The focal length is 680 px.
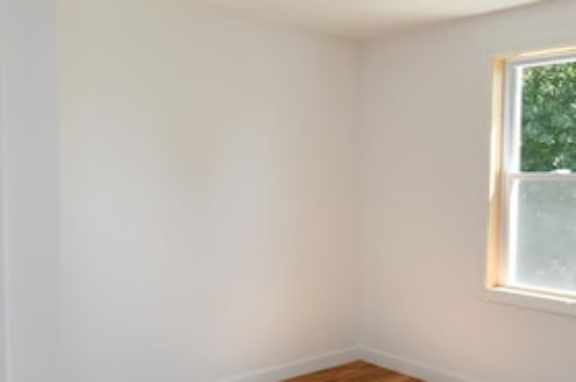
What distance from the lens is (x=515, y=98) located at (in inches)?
168

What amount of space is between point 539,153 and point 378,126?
4.20 ft

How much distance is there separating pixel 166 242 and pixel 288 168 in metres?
1.08

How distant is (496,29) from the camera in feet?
13.8

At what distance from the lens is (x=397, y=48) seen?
488cm

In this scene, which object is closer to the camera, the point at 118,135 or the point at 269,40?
the point at 118,135

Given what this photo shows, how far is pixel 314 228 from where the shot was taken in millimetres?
4984

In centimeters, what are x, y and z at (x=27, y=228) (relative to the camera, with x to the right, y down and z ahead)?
(-106, 16, 281)

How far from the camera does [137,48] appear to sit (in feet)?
13.2

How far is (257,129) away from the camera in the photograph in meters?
4.63

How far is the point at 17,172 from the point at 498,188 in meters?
2.87

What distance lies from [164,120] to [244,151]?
0.63 meters

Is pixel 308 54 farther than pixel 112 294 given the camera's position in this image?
Yes

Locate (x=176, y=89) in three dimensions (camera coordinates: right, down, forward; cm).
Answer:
(-67, -61, 420)

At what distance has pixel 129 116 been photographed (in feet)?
13.1

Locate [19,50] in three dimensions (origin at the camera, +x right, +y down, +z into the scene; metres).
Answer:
(-1.07, -0.56, 2.79)

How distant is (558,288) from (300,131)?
80.0 inches

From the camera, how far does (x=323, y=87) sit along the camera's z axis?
4991 mm

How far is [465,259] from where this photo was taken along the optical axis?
174 inches

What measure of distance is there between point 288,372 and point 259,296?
623 millimetres
